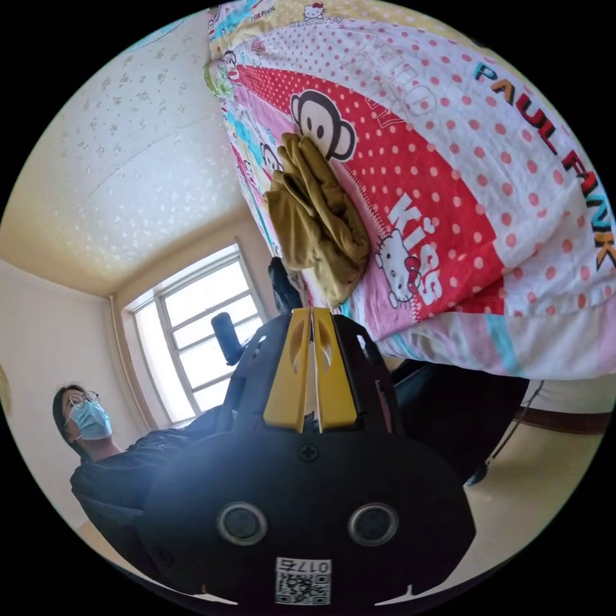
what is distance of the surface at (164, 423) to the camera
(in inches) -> 63.6
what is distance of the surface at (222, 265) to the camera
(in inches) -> 75.2
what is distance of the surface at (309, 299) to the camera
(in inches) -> 29.1
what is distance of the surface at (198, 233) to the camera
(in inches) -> 64.7
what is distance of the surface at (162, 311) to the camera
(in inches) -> 69.1
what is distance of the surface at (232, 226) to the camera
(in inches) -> 69.1
